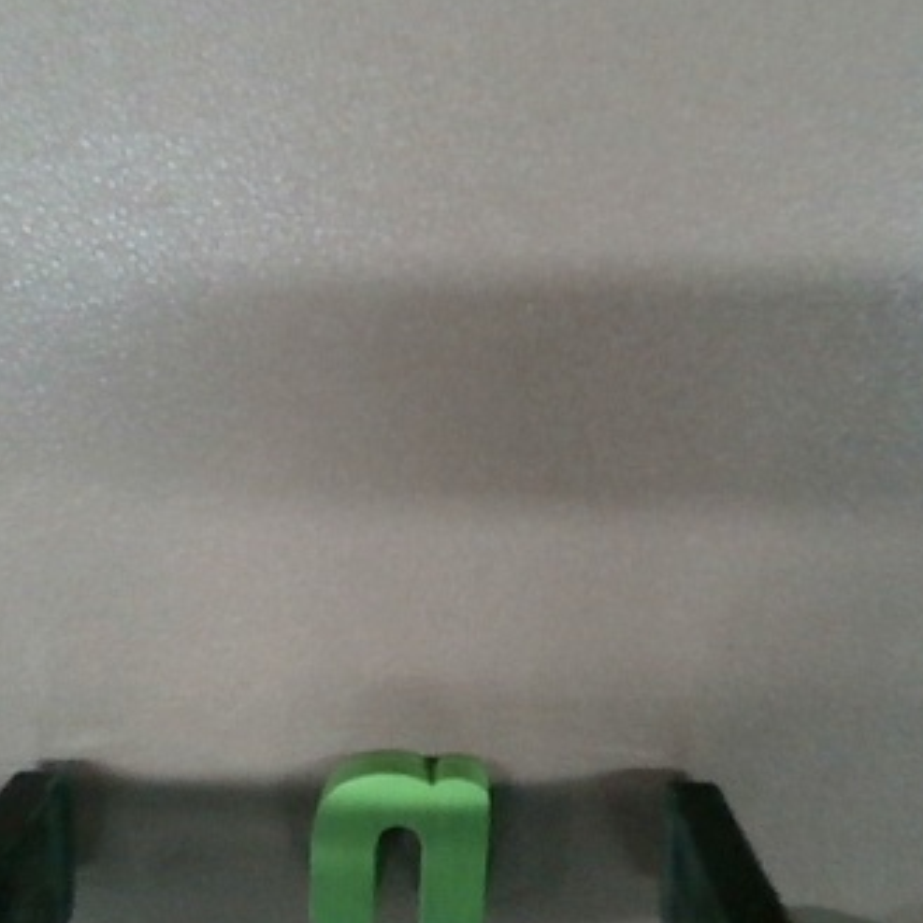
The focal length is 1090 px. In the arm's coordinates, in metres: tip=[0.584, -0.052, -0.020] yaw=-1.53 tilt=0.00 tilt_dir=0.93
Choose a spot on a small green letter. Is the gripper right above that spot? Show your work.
Small green letter: pixel (380, 792)
Where the gripper would land: (366, 838)
Offset right in the image: about 0.004 m
Offset up in the image: about 0.017 m
Image right, in the arm's axes = (cos(yaw), sin(yaw)) = (cos(-1.53), sin(-1.53)) = (0.041, -0.999)
Image up, in the arm's axes = (-sin(yaw), cos(yaw)) = (0.999, 0.041)
Move = offset right * image right + offset up * image up = 0.004 * (0.041, -0.999) + 0.017 * (0.999, 0.041) = (0.017, -0.003) m
Target = tip + move = (0.584, -0.052) + (0.017, -0.003) = (0.601, -0.055) m
Length of the move = sqrt(0.017^2 + (-0.003)^2) = 0.017 m
Lined up (within 0.02 m)? 0.017 < 0.02, so yes
